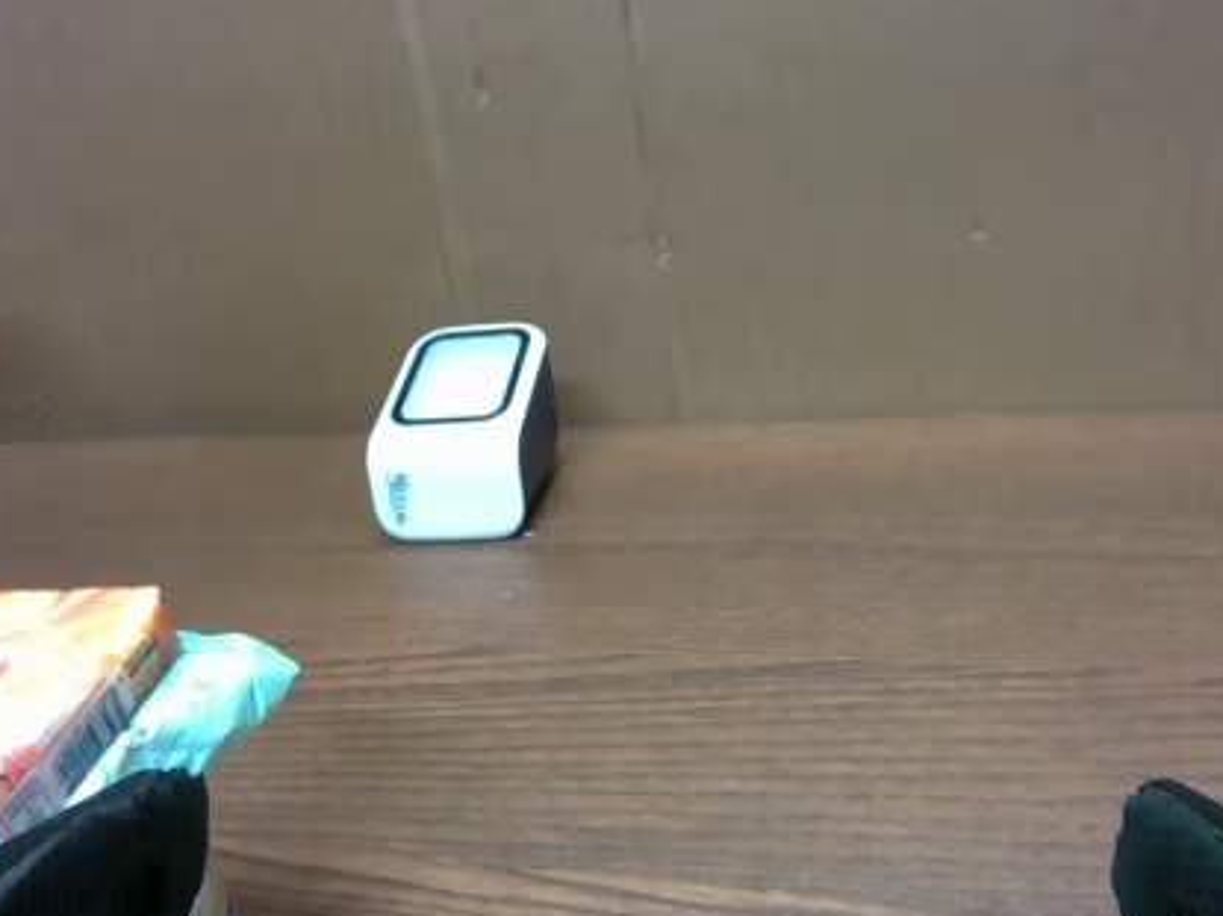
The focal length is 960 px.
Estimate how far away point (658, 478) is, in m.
0.583
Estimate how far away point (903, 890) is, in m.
0.298
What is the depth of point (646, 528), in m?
0.526
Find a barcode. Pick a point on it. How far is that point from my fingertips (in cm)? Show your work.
Where the fingertips would meet: at (661, 824), depth ≈ 9.5 cm
Barcode: at (104, 726), depth ≈ 23.3 cm
Forward = object depth − fingertip depth = 23.3 − 9.5 = 13.8 cm
Right of the fingertips ≈ -13.7 cm
Down from the fingertips ≈ 2.7 cm
Total distance = √(forward² + right² + down²) = √(13.8² + (-13.7)² + 2.7²) = 19.6 cm
